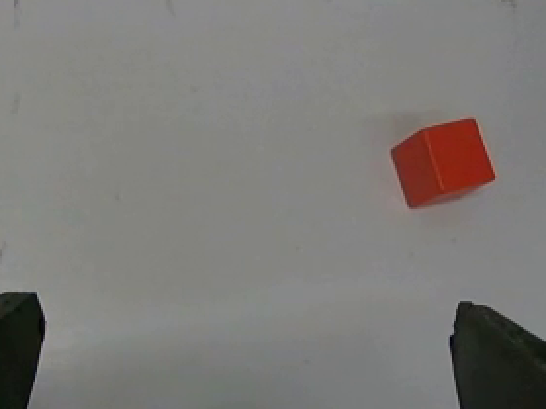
Query: Tell me the distance from the camera to the red cube located at column 443, row 163. Report lengths in m. No need to be exact. Leave out the unit.
Result: 0.33
Query: Work out whether pixel column 208, row 249 or pixel column 394, row 18 is the more distant one.
Result: pixel column 394, row 18
Query: Would you say pixel column 165, row 312 or pixel column 533, row 292 is farther from the camera?
Result: pixel column 533, row 292
Query: How far is pixel column 302, row 408 from where the picture was taken in m? No need to be exact. Leave out the unit.
Result: 0.31
Query: Can you tell how far pixel column 102, row 249 is from the camera in m? No need to be exact. Leave out the unit.
Result: 0.30
Query: If you measured straight from pixel column 239, row 128 to the red cube located at column 443, row 163 with a ruler, what would you get in m? No need to be exact. Leave out the unit.
Result: 0.09
Query: How far are pixel column 165, row 312 and pixel column 102, row 249 from each other in m? No need to be exact. Leave out the unit.
Result: 0.03
Query: how far is it pixel column 533, row 292 to pixel column 208, row 249
Report lengths in m. No need to be exact. Leave out the unit.
Result: 0.16
